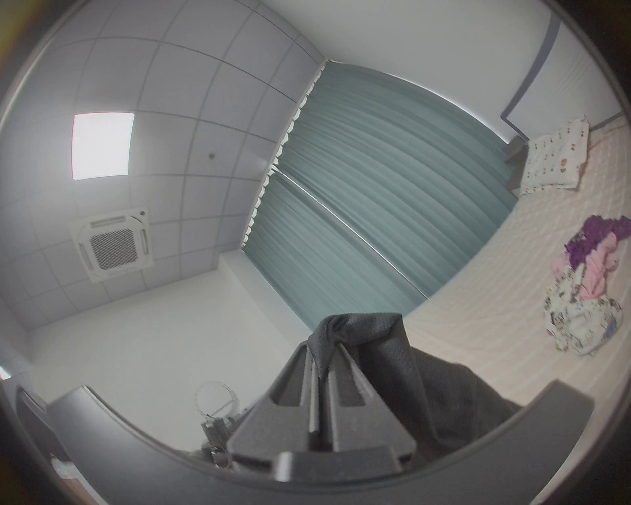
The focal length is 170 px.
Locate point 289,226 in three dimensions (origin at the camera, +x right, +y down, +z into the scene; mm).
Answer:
(-353, -377, 2369)

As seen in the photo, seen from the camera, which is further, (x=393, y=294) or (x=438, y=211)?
(x=393, y=294)

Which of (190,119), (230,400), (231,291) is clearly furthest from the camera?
(231,291)

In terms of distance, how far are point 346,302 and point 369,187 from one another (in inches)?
55.11

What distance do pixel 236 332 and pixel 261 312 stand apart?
51.0cm

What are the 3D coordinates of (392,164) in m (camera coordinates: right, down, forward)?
(0.772, -0.875, 1.487)

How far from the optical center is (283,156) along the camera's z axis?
7.126 ft

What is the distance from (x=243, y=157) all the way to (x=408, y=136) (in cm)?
191.0

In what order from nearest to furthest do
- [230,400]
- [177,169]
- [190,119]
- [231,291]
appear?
1. [190,119]
2. [177,169]
3. [230,400]
4. [231,291]

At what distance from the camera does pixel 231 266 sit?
272.7cm

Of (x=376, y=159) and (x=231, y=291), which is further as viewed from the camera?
(x=231, y=291)

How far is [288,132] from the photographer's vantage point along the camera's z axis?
2.037 meters

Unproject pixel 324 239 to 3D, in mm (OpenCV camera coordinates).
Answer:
(121, -170, 2106)

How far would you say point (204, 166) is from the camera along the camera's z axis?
159.0 centimetres

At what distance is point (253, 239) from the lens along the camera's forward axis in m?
2.868

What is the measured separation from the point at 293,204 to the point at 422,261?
5.596ft

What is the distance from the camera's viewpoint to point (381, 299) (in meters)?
1.859

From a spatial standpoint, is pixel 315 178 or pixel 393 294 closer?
pixel 393 294

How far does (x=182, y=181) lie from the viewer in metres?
1.507

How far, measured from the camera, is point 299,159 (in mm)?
2050

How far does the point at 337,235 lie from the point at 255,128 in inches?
64.63

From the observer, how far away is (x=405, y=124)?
4.293 feet

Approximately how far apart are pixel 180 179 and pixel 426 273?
9.123 ft
